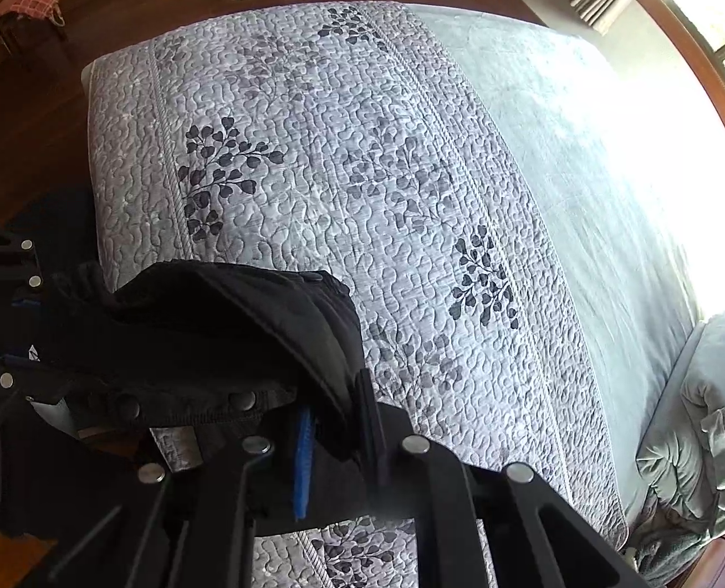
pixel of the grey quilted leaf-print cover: 388,184
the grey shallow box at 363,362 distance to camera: not found
